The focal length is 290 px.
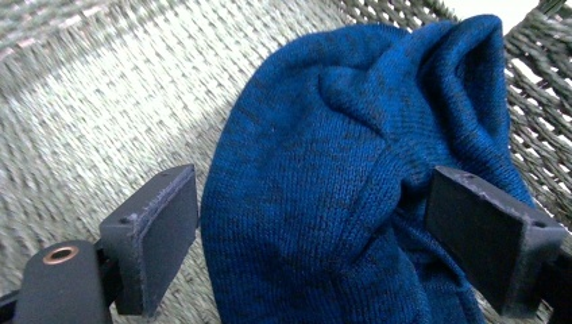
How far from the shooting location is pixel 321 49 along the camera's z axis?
128 millimetres

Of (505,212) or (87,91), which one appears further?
(87,91)

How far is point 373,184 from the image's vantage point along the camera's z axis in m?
0.090

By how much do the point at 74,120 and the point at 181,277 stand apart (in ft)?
0.450

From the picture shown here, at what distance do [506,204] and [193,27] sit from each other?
0.805ft

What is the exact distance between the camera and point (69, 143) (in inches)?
8.11

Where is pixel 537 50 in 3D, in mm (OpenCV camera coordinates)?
(128, -57, 148)

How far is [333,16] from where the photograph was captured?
248mm

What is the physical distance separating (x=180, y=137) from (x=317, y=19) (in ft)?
0.491

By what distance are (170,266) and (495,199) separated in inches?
3.32

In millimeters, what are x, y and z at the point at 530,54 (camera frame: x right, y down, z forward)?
(128, -56, 152)

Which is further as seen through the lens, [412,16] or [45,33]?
[45,33]

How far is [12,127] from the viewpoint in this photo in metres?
0.207

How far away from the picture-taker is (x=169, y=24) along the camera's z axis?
0.784ft

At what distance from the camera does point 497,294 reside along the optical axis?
69mm

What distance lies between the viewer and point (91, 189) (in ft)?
0.649

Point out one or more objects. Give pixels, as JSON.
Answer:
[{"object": "hat", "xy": [337, 134]}]

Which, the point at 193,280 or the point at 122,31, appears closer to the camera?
the point at 193,280
